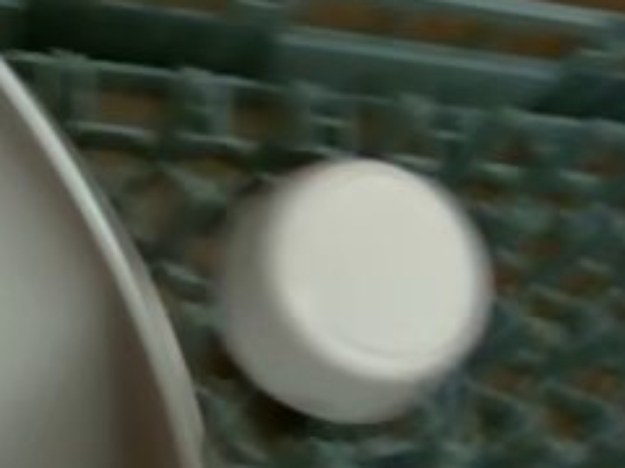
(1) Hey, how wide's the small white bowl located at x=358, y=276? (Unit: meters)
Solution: about 0.12 m
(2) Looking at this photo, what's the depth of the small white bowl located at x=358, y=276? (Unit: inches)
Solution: about 14 in
